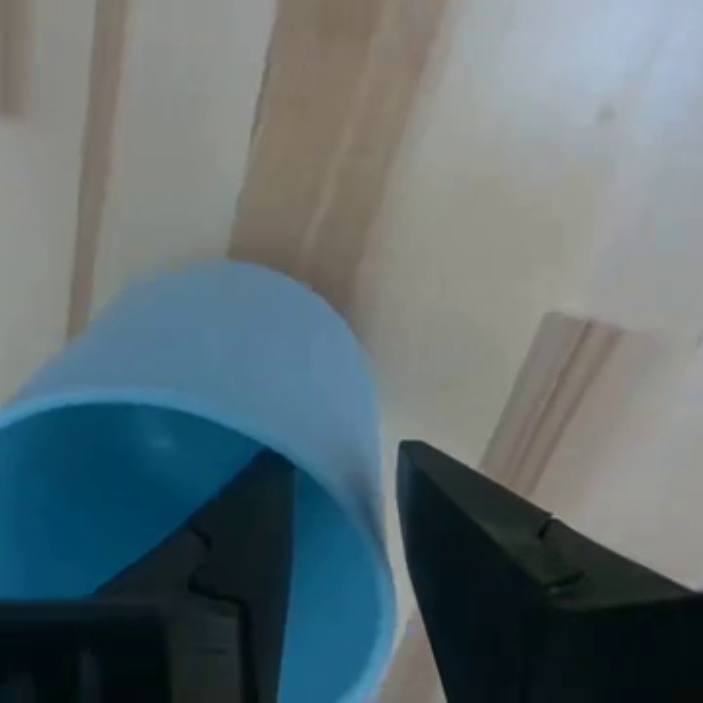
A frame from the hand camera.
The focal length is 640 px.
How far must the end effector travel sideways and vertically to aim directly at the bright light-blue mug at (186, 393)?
left 2.4 centimeters, up 2.0 centimeters
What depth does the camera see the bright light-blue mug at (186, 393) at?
about 8.7 centimeters
